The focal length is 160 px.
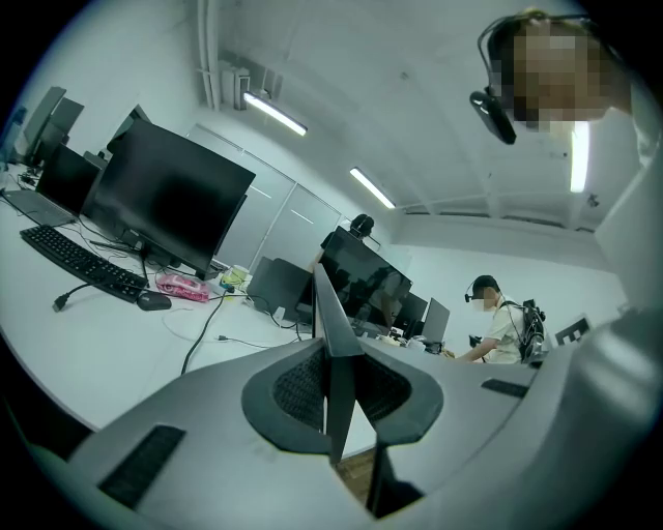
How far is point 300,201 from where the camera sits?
2.939 meters

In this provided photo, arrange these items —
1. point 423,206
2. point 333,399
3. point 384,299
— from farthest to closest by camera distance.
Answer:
1. point 423,206
2. point 384,299
3. point 333,399

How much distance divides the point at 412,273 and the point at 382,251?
3.577 ft

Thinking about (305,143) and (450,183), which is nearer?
(450,183)

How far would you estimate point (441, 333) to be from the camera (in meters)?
1.317

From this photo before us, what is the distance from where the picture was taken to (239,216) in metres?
2.486

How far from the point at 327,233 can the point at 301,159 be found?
1.629 m

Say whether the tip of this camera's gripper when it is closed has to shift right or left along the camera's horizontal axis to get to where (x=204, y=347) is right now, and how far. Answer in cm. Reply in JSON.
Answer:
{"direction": "left", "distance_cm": 30.3}

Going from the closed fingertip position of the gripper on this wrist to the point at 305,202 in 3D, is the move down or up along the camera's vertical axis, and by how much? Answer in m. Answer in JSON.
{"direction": "up", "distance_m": 1.272}

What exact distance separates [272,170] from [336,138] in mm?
1476

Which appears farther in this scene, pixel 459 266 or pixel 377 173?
pixel 377 173

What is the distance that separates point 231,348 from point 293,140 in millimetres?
3616

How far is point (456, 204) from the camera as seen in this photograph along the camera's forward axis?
9.460ft

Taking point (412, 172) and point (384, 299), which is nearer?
point (384, 299)

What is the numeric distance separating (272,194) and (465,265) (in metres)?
3.917

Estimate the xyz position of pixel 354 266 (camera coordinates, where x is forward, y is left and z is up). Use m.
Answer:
(0.639, -0.088, -0.014)

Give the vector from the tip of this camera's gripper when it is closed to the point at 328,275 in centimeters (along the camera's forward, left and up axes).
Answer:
(47.9, 2.6, 0.5)

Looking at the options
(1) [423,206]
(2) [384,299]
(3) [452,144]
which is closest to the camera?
(2) [384,299]

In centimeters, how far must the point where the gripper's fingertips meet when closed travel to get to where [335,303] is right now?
2.5

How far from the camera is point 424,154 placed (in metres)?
2.201

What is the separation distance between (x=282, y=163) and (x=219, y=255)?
210.2cm

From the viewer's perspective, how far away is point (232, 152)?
7.227 ft

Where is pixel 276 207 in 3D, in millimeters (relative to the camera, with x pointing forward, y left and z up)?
(2752, 1082, 1049)

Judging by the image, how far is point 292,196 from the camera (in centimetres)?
285.2

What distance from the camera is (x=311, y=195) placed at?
300.9 centimetres

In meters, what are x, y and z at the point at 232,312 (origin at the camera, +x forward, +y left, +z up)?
(0.497, 0.367, -0.179)

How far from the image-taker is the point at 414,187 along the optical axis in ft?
9.769
